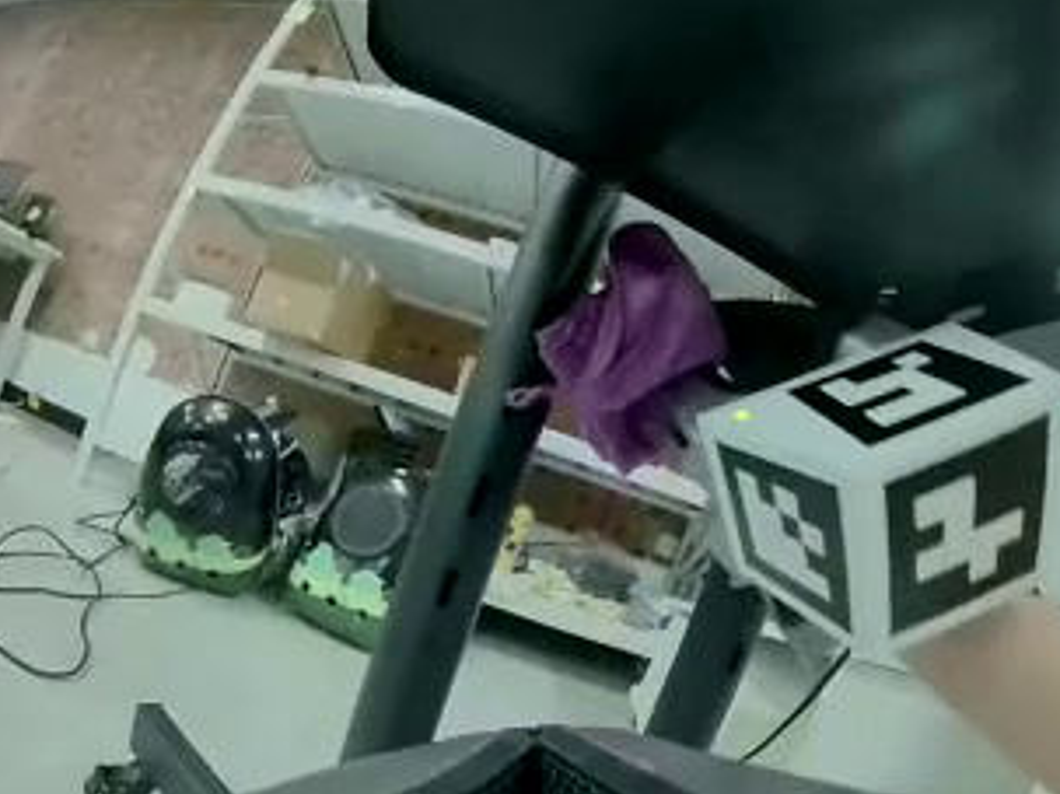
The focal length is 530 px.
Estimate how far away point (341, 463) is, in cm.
170.7
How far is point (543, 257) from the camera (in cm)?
28.1
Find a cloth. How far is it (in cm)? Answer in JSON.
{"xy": [634, 355], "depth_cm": 21.8}
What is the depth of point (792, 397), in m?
0.15
